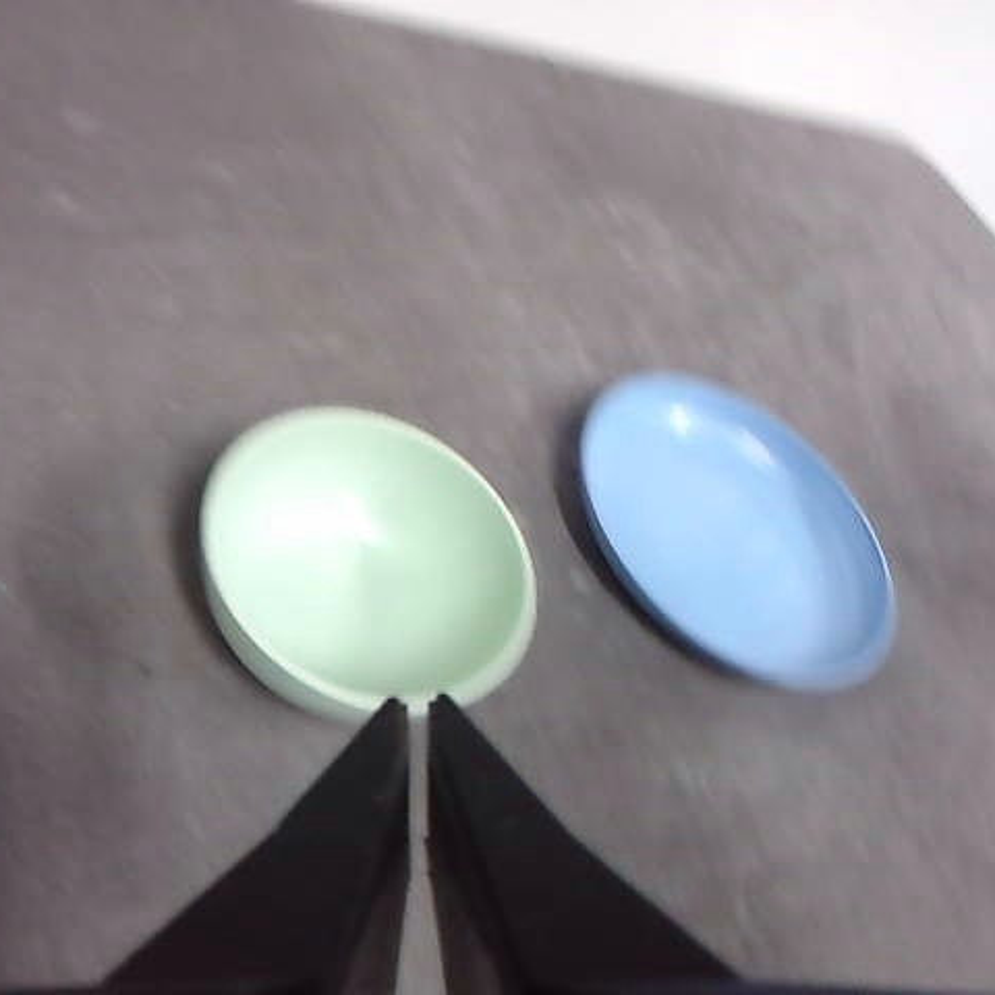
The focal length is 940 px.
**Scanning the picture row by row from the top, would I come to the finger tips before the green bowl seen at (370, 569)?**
No.

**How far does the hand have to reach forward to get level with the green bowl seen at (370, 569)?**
Around 0.267 m forward.

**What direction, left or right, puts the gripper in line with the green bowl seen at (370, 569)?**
The green bowl seen at (370, 569)? left.

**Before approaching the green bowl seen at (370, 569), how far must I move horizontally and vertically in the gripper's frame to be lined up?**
You'd move 0.023 m left and 0.101 m down.

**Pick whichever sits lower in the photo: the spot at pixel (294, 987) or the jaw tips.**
In the photo, the spot at pixel (294, 987) appears lower than the jaw tips.

